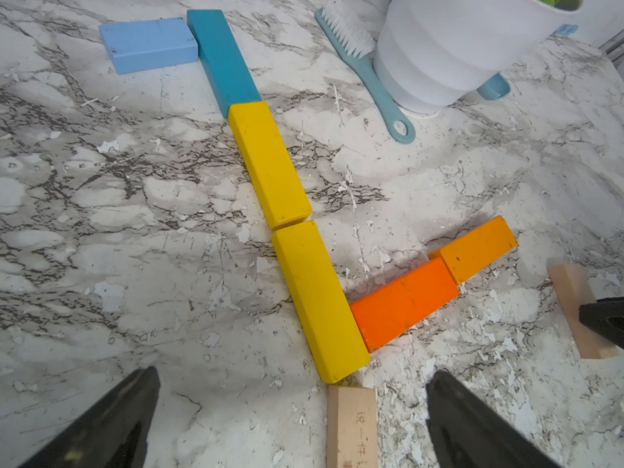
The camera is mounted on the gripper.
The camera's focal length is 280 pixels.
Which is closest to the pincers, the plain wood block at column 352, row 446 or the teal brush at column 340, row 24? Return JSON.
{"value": "plain wood block"}
